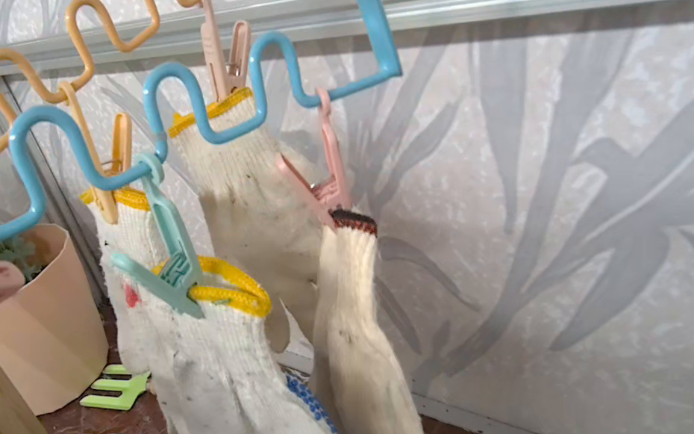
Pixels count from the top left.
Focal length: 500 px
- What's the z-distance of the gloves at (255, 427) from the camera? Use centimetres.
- about 25.5 centimeters
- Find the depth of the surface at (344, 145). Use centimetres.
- about 47.1 centimeters
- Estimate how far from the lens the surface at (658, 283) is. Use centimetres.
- about 40.1 centimeters
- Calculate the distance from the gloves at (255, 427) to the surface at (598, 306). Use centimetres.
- about 30.7 centimeters
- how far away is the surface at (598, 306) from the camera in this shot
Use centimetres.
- about 43.2 centimeters
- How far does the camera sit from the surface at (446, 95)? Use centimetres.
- about 40.4 centimeters
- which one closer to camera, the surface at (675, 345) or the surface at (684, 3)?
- the surface at (684, 3)
